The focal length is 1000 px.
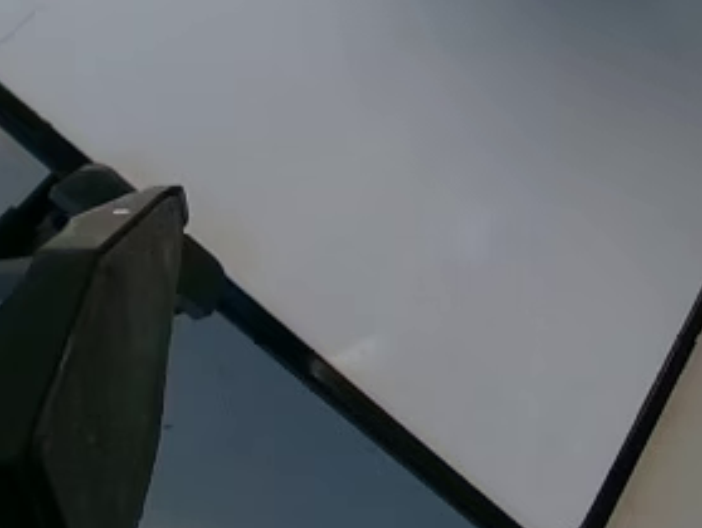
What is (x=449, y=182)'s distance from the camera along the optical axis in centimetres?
12.1

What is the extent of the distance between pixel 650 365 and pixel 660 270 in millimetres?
13

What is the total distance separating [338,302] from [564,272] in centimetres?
3.3

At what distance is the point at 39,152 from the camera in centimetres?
10.0

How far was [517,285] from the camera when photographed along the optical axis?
123mm

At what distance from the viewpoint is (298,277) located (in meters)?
0.110

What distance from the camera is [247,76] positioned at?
111 mm

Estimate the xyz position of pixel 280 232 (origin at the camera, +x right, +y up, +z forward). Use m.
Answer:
(-0.008, 0.004, 0.110)

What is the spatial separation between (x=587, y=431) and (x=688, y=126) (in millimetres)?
48

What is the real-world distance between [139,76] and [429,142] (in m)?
0.036

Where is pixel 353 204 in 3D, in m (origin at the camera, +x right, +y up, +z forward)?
(0.000, 0.007, 0.114)

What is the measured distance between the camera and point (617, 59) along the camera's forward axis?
13.7 cm

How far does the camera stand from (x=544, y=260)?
12.6 centimetres

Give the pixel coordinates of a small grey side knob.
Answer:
(44, 230)

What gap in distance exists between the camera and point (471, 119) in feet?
0.407
